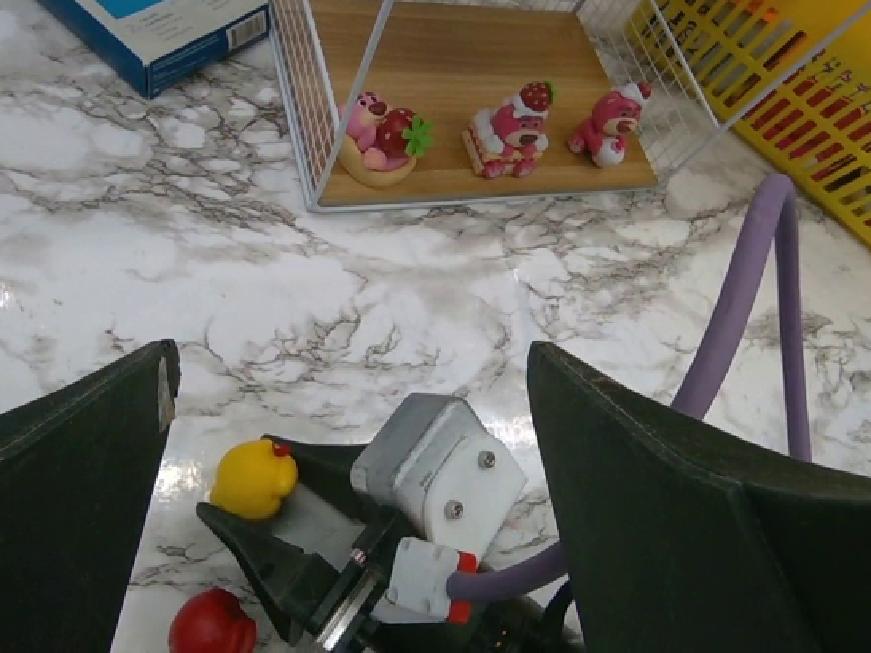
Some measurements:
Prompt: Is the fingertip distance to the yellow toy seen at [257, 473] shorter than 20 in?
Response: yes

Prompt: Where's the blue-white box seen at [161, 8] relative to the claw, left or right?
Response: The blue-white box seen at [161, 8]? left.

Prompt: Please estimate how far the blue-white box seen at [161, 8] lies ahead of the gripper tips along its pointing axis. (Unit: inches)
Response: Estimated 12.9 in.

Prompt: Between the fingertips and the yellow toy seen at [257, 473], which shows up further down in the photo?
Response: The yellow toy seen at [257, 473] is further down in the photo.

